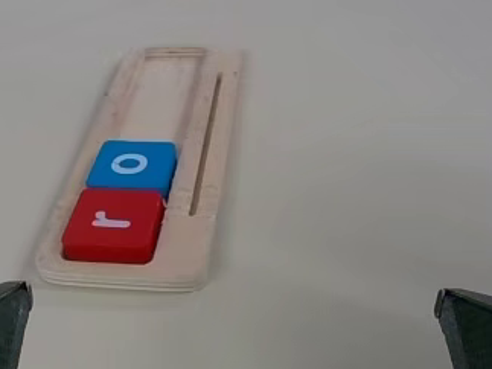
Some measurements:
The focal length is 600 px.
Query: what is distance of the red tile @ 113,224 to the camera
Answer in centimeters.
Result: around 22.1 centimeters
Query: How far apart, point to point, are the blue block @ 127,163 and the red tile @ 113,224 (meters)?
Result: around 0.039 meters
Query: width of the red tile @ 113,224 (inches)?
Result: around 1.3 inches
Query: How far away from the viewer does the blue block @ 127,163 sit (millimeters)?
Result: around 249 millimeters
